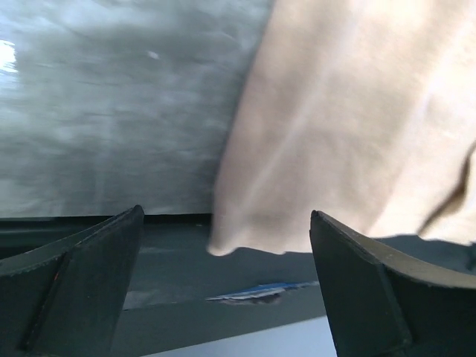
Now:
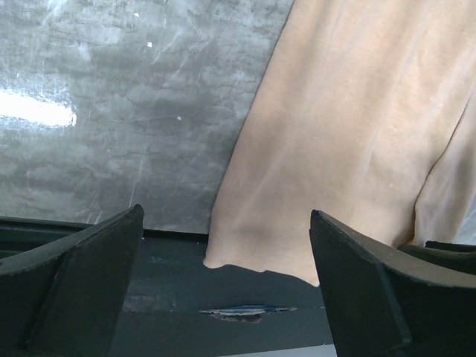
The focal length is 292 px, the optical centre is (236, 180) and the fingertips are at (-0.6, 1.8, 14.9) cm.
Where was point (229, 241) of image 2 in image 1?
[239, 222]
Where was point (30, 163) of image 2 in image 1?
out of view
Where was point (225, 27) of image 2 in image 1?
out of view
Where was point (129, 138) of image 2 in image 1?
[79, 93]
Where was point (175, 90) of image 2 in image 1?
[141, 7]
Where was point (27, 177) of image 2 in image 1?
out of view
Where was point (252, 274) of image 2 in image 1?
[269, 255]
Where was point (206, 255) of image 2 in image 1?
[210, 240]
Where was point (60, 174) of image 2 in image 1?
out of view
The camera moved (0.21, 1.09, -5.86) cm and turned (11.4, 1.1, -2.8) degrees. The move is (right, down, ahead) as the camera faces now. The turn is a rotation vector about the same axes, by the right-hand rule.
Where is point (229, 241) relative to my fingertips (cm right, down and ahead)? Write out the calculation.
In image 1: (239, 222)
Lens distortion: small
Corrected for the turn = (239, 222) rotated by (-11.4, -1.1, 2.8) degrees = (230, 284)
Disparity in y = 284 − 241 = 43 px
Pixels from centre = 284 − 180 = 104 px
Depth = (focal length × move down − pixels from centre × move ahead) ÷ disparity = (292 × 1.09 − 104 × (-5.86)) ÷ 43 = (318.28 − (-609.44)) ÷ 43 = 927.72 ÷ 43 = 21.6 cm
Right of the camera = (x − centre x) × depth ÷ focal length = (229 − 236) × 21.6 ÷ 292 = -0.5 cm
Down from the camera = (y − centre y) × depth ÷ focal length = (241 − 180) × 21.6 ÷ 292 = 4.5 cm
From the fingertips = (right, down, depth) − fingertips = (-0.5, 4.5, 21.6) − (-0.6, 1.8, 14.9) = (0.1, 2.7, 6.7) cm
If I closed now, would that point be between the fingertips? no
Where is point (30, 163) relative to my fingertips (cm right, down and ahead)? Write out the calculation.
In image 1: out of view, so can't triangulate
Depth ≈ 16.5 cm
Right of the camera ≈ -11.8 cm
Down from the camera ≈ -1.0 cm
From the fingertips = (right, down, depth) − fingertips = (-11.8, -1.0, 16.5) − (-0.6, 1.8, 14.9) = (-11.2, -2.8, 1.6) cm
If I closed now, would that point be between the fingertips? no
